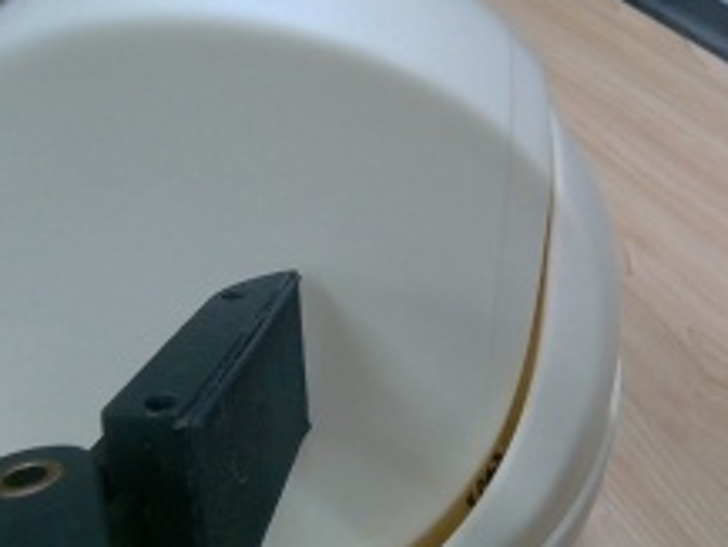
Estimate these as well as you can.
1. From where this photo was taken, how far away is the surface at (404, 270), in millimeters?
about 106 mm
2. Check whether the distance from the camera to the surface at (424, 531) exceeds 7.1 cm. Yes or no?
yes
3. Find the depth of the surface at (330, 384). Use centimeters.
about 9.7 cm
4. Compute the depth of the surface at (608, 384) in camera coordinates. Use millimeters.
about 115 mm
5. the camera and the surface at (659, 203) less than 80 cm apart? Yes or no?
yes
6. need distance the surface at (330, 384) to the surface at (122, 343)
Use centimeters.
about 3.5 cm
